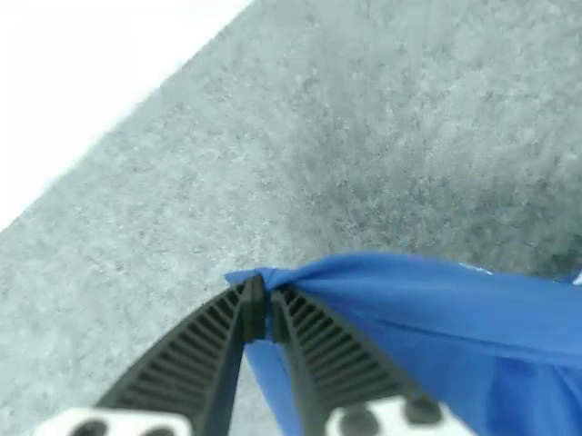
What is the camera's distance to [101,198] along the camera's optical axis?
33.9cm

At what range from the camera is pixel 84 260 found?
0.33m

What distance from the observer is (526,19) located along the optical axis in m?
0.29

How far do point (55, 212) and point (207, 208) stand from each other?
0.14m

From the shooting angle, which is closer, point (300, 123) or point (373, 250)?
point (373, 250)

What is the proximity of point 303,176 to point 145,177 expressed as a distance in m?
0.13

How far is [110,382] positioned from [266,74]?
26.3 centimetres

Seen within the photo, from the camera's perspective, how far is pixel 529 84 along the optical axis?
27.8 cm

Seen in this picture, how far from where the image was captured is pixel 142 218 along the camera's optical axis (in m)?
0.33

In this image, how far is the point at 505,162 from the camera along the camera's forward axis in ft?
0.89

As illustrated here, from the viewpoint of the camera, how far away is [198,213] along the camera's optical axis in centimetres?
31.5

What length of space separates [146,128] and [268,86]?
0.11 meters

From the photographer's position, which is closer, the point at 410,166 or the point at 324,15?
the point at 410,166

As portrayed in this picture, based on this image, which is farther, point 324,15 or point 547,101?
point 324,15

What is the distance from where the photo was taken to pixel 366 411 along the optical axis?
75mm

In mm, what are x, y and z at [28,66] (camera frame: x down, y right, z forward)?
(-103, -176, 278)

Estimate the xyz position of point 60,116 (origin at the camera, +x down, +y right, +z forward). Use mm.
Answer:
(-79, -177, 319)
